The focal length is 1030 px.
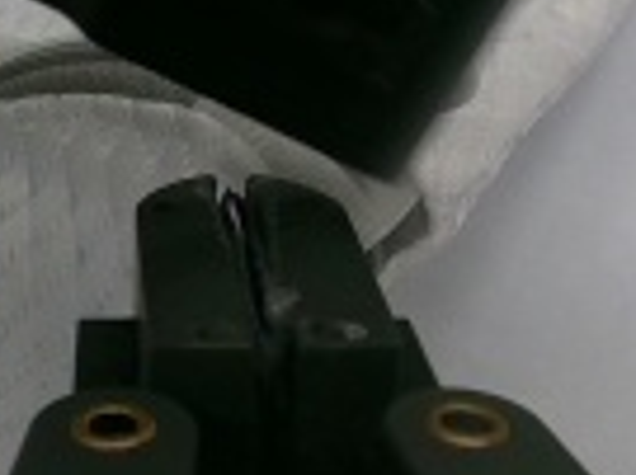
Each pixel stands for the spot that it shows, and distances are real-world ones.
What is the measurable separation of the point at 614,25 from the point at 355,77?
14.9cm

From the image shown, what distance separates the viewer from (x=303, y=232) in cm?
11.1

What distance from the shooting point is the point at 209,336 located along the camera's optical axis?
3.66 inches

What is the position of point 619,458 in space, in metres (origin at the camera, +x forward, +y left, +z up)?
(0.146, -0.040, -0.030)

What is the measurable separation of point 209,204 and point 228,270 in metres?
0.018

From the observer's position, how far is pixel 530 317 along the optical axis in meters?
0.161

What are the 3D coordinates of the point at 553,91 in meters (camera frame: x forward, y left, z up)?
(0.191, -0.041, 0.026)

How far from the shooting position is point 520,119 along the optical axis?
0.598 ft

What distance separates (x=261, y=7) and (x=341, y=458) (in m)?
0.044

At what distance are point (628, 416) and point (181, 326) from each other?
0.081 meters

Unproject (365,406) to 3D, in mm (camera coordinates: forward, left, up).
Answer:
(92, -4, -15)

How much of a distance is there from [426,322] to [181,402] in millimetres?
75

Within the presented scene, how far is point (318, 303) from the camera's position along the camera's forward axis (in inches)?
3.83

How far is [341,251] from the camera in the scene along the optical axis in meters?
0.108

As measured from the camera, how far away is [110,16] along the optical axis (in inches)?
2.51

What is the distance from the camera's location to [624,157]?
0.604ft

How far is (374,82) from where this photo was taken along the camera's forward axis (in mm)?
71
